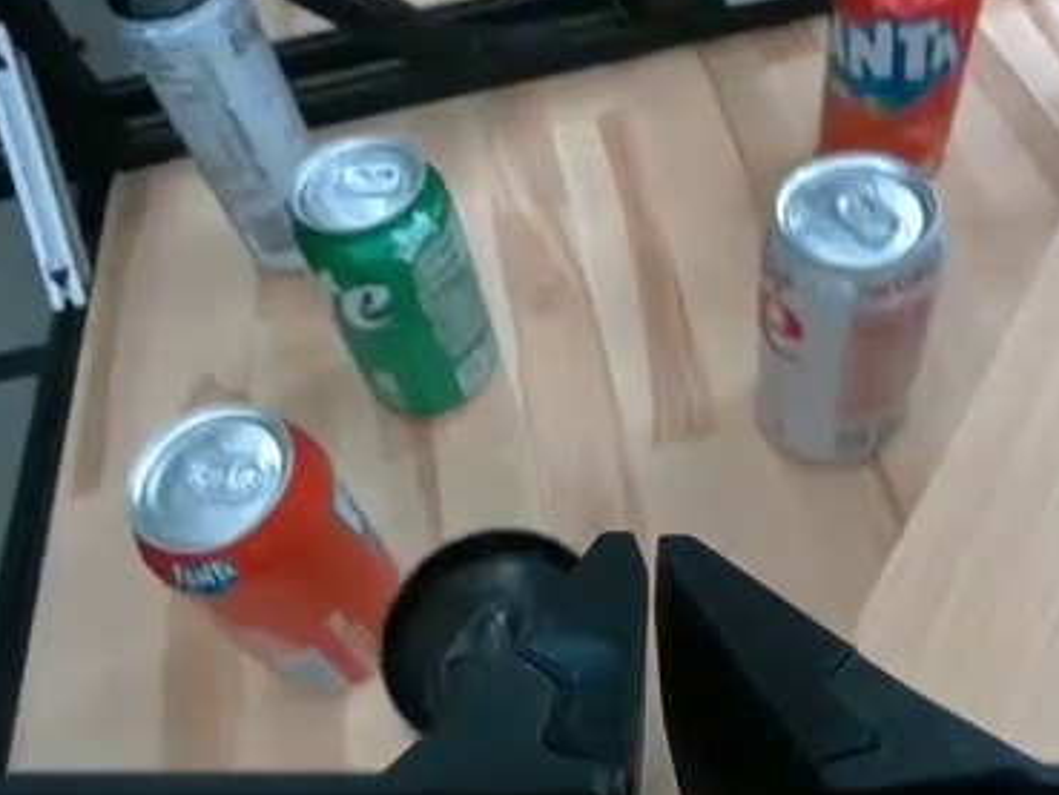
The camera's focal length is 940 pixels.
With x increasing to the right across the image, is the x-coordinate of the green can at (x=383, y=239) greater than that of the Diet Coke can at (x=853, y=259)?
no
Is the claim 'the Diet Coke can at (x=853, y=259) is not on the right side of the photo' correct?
no
